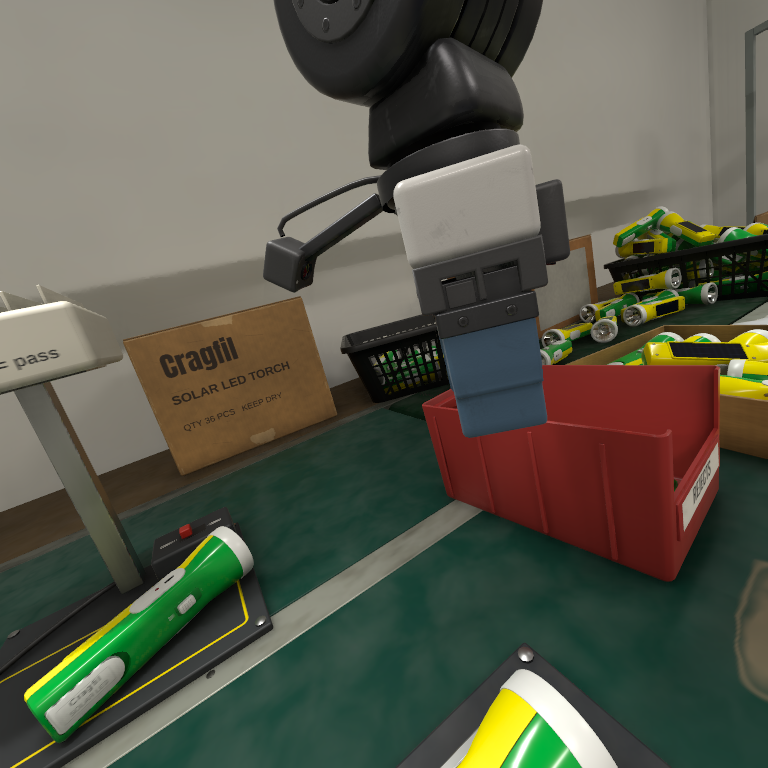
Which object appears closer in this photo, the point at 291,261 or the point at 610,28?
the point at 291,261

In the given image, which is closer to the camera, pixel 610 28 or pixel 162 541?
pixel 162 541

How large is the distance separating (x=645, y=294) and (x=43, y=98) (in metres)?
1.742

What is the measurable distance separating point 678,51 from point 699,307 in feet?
7.999

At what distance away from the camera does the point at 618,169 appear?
205.6 cm

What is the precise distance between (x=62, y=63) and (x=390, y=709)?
1440mm

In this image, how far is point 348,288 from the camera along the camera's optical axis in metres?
1.315

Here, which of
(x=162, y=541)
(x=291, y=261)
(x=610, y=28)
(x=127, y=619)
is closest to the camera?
(x=291, y=261)

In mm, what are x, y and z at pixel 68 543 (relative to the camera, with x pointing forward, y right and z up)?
(595, -520, -263)

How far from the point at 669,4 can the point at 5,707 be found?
3.742 metres

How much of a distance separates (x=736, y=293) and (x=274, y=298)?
1344 millimetres

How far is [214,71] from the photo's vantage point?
3.445 ft

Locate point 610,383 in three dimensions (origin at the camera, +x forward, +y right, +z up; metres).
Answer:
(0.391, 0.245, 0.001)

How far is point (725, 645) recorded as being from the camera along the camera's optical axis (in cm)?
22.5

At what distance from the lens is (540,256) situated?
0.469ft

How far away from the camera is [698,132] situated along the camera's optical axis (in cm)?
246.7

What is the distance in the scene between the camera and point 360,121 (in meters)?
1.280

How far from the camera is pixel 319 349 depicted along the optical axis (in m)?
1.282

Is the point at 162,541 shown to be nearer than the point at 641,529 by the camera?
No

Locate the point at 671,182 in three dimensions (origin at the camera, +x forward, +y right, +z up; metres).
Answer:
(2.352, 1.872, 1.312)

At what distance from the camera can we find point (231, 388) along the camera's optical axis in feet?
2.556

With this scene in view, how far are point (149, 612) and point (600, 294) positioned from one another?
1.905m

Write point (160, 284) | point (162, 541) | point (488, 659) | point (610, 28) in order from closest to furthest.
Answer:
point (488, 659)
point (162, 541)
point (160, 284)
point (610, 28)
